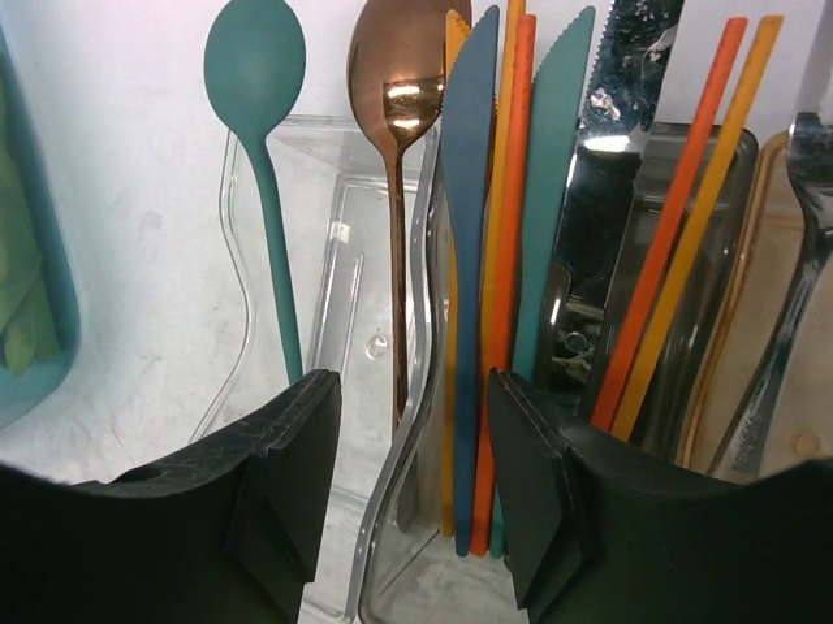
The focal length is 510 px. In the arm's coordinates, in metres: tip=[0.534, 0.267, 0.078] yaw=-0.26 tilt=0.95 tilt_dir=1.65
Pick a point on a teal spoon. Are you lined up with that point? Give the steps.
Teal spoon: at (255, 51)
Where the gripper would land if it went straight down: (437, 366)
Offset right in the image: about -0.051 m
Offset up in the image: about 0.103 m
Image right, in the arm's axes = (cos(yaw), sin(yaw)) = (cos(-0.26), sin(-0.26)) = (0.966, -0.257)
Image up, in the arm's axes = (-sin(yaw), cos(yaw)) = (0.257, 0.966)
Move = offset right * image right + offset up * image up = -0.051 * (0.966, -0.257) + 0.103 * (0.257, 0.966) = (-0.023, 0.113) m
Goal = tip + move = (0.534, 0.267) + (-0.023, 0.113) = (0.511, 0.380) m
Distance to move = sqrt((-0.023)^2 + 0.113^2) = 0.115 m
Lined up (within 0.02 m)? 0.115 >= 0.02, so no
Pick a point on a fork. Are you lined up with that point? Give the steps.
Fork: at (738, 458)
Where the gripper would land if it went straight down: (437, 366)
Offset right in the image: about 0.090 m
Offset up in the image: about -0.024 m
Image right, in the arm's axes = (cos(yaw), sin(yaw)) = (cos(-0.26), sin(-0.26)) = (0.966, -0.257)
Image up, in the arm's axes = (-sin(yaw), cos(yaw)) = (0.257, 0.966)
Move = offset right * image right + offset up * image up = 0.090 * (0.966, -0.257) + (-0.024) * (0.257, 0.966) = (0.081, -0.046) m
Goal = tip + move = (0.534, 0.267) + (0.081, -0.046) = (0.615, 0.221) m
Distance to move = sqrt(0.081^2 + (-0.046)^2) = 0.093 m
Lined up (within 0.02 m)? 0.093 >= 0.02, so no
